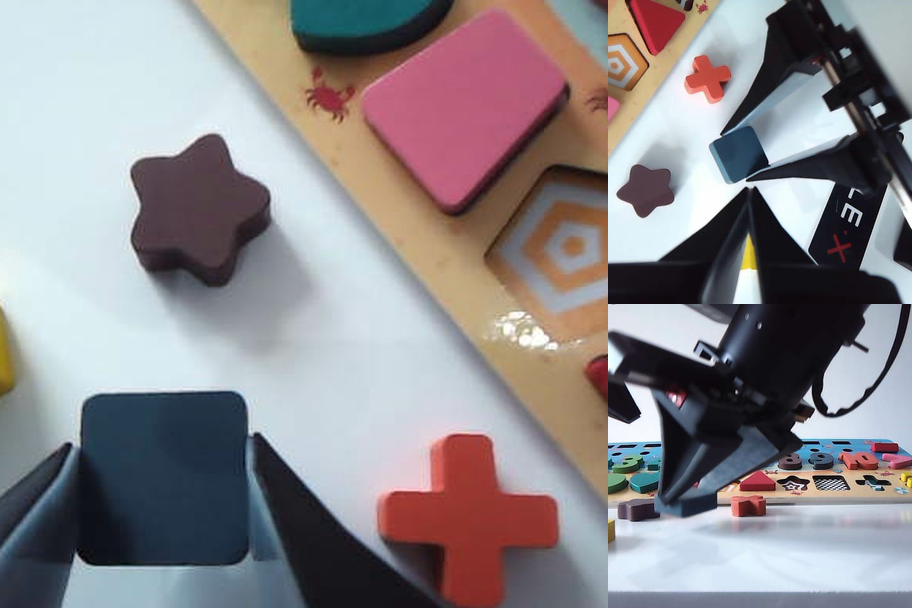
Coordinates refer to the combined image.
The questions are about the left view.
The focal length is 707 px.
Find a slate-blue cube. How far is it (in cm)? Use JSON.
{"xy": [164, 477], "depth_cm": 11.3}
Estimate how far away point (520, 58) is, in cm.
15.4
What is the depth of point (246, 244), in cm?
17.3
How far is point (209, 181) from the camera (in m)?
0.164
